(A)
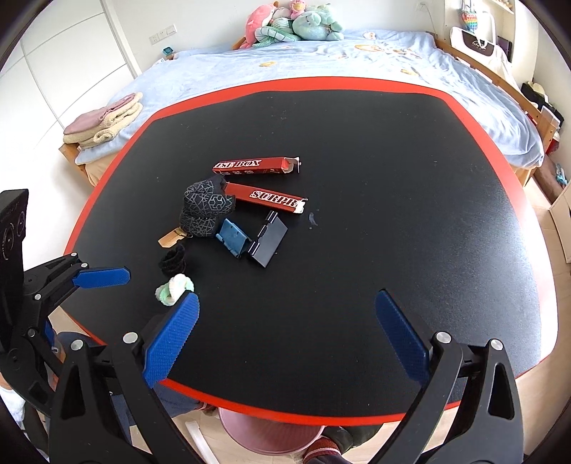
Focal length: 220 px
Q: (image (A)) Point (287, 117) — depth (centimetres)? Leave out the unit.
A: 28.9
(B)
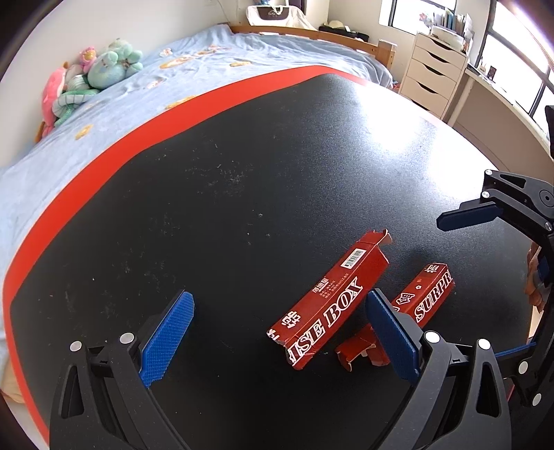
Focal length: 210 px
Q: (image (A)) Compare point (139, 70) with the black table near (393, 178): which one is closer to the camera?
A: black table near (393, 178)
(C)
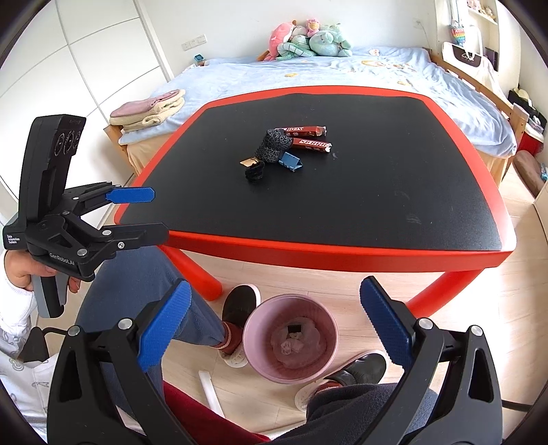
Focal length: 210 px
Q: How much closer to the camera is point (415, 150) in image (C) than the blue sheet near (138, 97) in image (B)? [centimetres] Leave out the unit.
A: 13.5
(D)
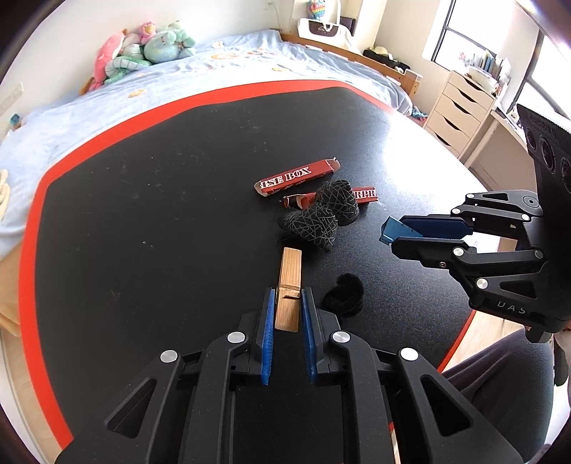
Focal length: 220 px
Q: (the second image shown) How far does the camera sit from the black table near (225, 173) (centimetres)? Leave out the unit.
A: 16.2
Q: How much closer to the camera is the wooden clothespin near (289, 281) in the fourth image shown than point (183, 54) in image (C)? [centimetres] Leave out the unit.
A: 123.7
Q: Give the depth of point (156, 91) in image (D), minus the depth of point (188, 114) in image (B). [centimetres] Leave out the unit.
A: 25.3
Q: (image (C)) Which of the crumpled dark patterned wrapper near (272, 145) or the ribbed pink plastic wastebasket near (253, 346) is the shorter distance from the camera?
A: crumpled dark patterned wrapper
